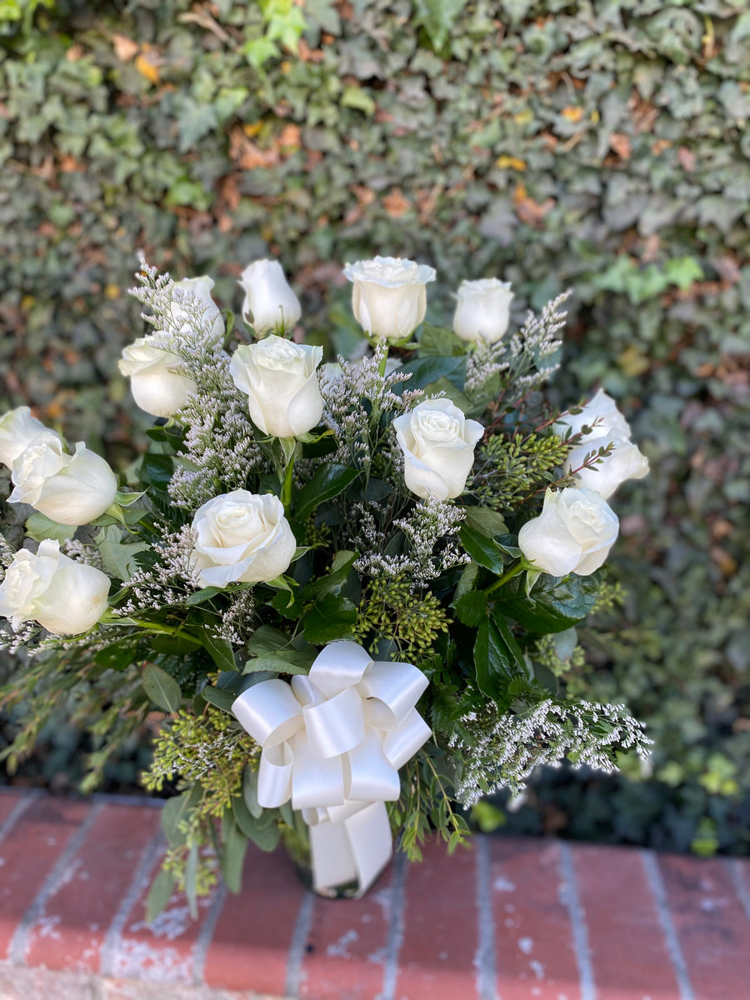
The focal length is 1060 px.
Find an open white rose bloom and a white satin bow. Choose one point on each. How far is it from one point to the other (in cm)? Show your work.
Open white rose bloom: at (280, 385), depth ≈ 60.1 cm
White satin bow: at (338, 754), depth ≈ 65.1 cm
Offset in the image plane ≈ 22.4 cm
Depth offset = 65.1 - 60.1 = 5.0 cm
Distance = √(offset in the image plane² + depth offset²) = √(22.4² + 5.0²) = 23.0 cm
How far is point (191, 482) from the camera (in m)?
0.649
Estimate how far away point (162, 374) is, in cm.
67.6
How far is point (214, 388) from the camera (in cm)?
67.0
